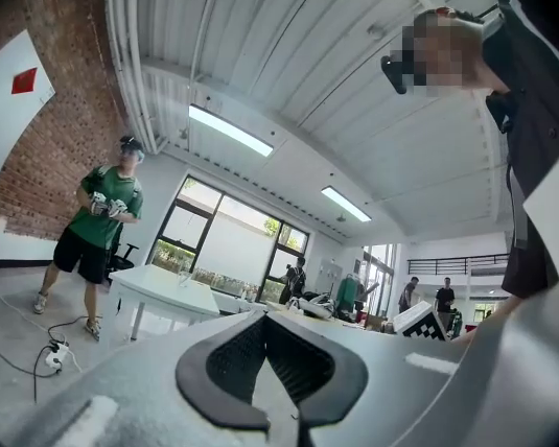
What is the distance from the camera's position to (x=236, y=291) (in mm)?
3242

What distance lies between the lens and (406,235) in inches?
122.15

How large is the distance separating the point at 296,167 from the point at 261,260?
7.310ft

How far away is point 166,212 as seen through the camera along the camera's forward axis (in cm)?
260.4

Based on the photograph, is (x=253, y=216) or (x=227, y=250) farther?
(x=253, y=216)

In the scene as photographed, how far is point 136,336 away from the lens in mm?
873

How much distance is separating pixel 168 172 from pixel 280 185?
7.649 feet

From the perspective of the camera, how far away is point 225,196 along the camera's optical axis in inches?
137.65

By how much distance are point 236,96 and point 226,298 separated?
3.288 m

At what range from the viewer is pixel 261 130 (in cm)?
207.4

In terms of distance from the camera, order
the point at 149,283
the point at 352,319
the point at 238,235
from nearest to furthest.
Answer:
the point at 149,283, the point at 238,235, the point at 352,319

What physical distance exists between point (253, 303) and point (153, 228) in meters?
2.556

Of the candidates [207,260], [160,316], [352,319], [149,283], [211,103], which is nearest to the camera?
[149,283]

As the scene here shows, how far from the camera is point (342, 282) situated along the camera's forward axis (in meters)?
4.411

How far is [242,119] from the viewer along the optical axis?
1.948 meters

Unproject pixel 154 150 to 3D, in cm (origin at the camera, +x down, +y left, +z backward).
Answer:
(-141.5, 230.1, -229.6)

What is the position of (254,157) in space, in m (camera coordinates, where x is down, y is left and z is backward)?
(-1.174, 0.424, -2.652)

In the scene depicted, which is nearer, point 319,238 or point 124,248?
point 124,248

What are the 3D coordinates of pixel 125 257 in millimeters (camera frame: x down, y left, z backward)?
(531, 2507, -1857)

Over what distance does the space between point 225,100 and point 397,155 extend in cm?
223.7

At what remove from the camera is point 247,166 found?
2.945 m

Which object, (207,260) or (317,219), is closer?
(207,260)

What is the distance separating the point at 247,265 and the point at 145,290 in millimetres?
3010
